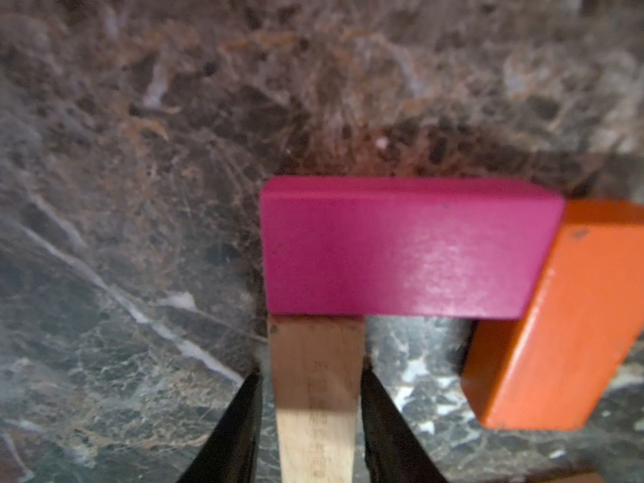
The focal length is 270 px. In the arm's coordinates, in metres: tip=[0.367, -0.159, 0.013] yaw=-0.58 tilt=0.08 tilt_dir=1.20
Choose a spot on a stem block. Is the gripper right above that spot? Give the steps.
Stem block: pixel (316, 397)
Spot straight below the gripper: (309, 387)
Offset right in the image ≈ 0.003 m
Offset up in the image ≈ 0.012 m (measured in the arm's xy plane; from this camera angle, the point appears below the landing spot)
Image right, in the arm's axes = (cos(yaw), sin(yaw)) = (cos(-0.58), sin(-0.58)) = (0.836, -0.548)
Image up, in the arm's axes = (-sin(yaw), cos(yaw)) = (0.548, 0.836)
Move = offset right * image right + offset up * image up = 0.003 * (0.836, -0.548) + 0.012 * (0.548, 0.836) = (0.009, 0.008) m
New position = tip + move = (0.367, -0.159) + (0.009, 0.008) = (0.376, -0.151) m
Distance to move = sqrt(0.009^2 + 0.008^2) = 0.012 m
Lined up (within 0.02 m)? 0.012 < 0.02, so yes
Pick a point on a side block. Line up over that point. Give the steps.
Side block: pixel (581, 317)
Spot straight below the gripper: (309, 387)
Offset right in the image ≈ 0.064 m
Offset up in the image ≈ 0.042 m
Image right, in the arm's axes = (cos(yaw), sin(yaw)) = (cos(-0.58), sin(-0.58)) = (0.836, -0.548)
Image up, in the arm's axes = (-sin(yaw), cos(yaw)) = (0.548, 0.836)
Move = offset right * image right + offset up * image up = 0.064 * (0.836, -0.548) + 0.042 * (0.548, 0.836) = (0.077, 0.000) m
New position = tip + move = (0.367, -0.159) + (0.077, 0.000) = (0.444, -0.159) m
Distance to move = sqrt(0.077^2 + 0.000^2) = 0.077 m
Already lined up (within 0.02 m)? 0.077 >= 0.02, so no
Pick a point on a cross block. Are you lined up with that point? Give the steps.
Cross block: pixel (402, 246)
Spot straight below the gripper: (309, 387)
Offset right in the image ≈ 0.020 m
Offset up in the image ≈ 0.059 m
Image right, in the arm's axes = (cos(yaw), sin(yaw)) = (cos(-0.58), sin(-0.58)) = (0.836, -0.548)
Image up, in the arm's axes = (-sin(yaw), cos(yaw)) = (0.548, 0.836)
Move = offset right * image right + offset up * image up = 0.020 * (0.836, -0.548) + 0.059 * (0.548, 0.836) = (0.049, 0.038) m
New position = tip + move = (0.367, -0.159) + (0.049, 0.038) = (0.416, -0.121) m
Distance to move = sqrt(0.049^2 + 0.038^2) = 0.062 m
Lined up (within 0.02 m)? 0.062 >= 0.02, so no
